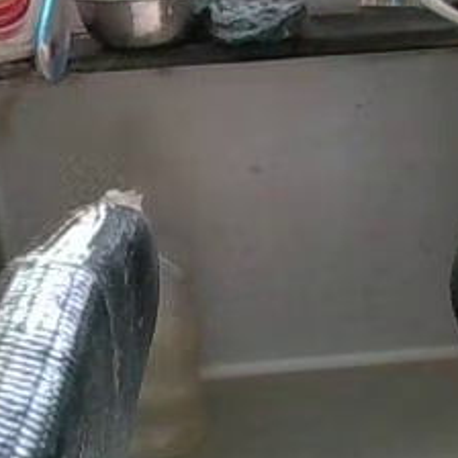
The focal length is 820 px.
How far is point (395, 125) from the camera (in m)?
0.511
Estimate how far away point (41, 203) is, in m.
0.512
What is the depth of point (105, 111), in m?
0.493
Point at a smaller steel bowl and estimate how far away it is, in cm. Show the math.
Position in the image: (140, 11)
Edge pixels: (81, 15), (204, 8)
Span in the image = sqrt((204 - 81)**2 + (15 - 8)**2) = 123 px
Real span ~ 7.2 cm
Depth = focal length * real span / span in the image = 820 * 7.2 / 123 = 48.0 cm
